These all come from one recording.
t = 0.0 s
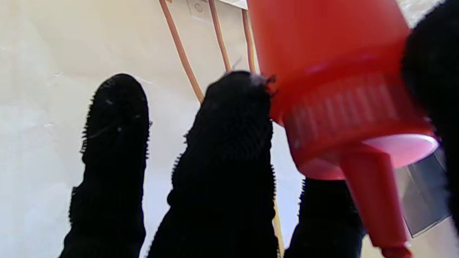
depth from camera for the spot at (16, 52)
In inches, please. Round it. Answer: 10 in.
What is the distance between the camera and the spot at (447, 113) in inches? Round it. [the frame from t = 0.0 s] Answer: 2 in.
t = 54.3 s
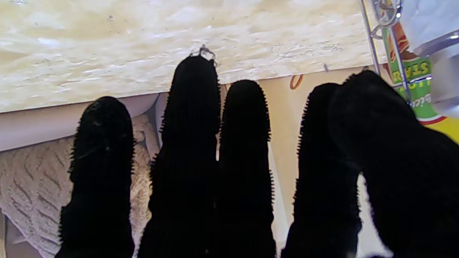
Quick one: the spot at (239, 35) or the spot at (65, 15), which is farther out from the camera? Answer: The spot at (239, 35).
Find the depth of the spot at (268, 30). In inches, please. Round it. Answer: 10 in.
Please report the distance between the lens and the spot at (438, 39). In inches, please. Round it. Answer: 5 in.
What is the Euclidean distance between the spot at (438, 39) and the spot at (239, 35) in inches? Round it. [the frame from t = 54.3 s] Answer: 6 in.
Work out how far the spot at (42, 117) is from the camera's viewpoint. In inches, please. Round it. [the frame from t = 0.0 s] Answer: 9 in.
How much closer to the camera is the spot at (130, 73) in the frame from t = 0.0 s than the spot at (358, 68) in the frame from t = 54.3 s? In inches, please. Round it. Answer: 5 in.
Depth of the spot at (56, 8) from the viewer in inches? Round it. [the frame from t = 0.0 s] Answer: 11 in.
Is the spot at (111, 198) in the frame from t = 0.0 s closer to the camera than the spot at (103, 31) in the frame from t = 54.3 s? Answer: Yep.
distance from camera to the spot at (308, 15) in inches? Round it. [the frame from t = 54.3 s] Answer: 9 in.
